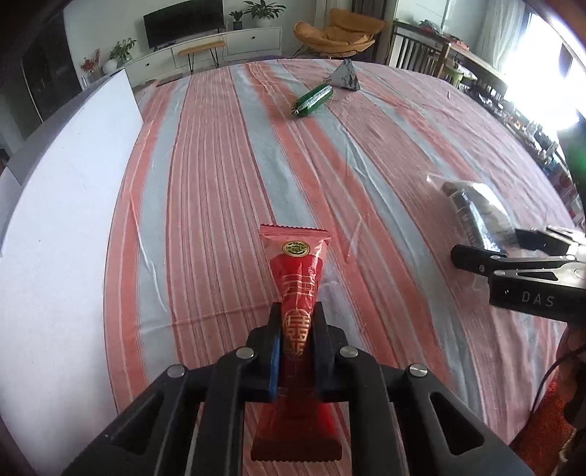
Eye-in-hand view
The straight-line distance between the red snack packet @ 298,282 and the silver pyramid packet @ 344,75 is 33.6 cm.
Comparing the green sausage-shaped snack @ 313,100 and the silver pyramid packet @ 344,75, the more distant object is the silver pyramid packet.
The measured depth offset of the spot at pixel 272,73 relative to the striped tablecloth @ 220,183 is 15.2 cm.
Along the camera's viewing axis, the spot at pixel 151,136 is 22.5 cm out.
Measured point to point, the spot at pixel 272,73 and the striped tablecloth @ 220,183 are 29.7 cm apart.
